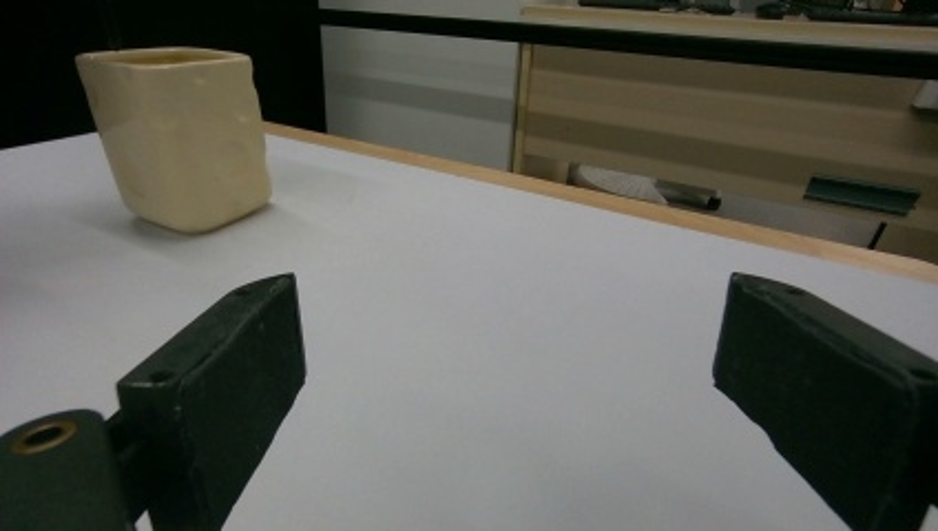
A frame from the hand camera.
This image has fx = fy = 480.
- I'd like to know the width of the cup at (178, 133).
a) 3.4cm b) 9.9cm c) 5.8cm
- b)
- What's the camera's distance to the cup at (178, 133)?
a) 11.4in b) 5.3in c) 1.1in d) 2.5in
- a)
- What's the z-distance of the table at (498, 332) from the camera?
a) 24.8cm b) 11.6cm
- a)
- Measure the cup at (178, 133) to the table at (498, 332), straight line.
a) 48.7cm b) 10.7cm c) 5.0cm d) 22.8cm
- d)
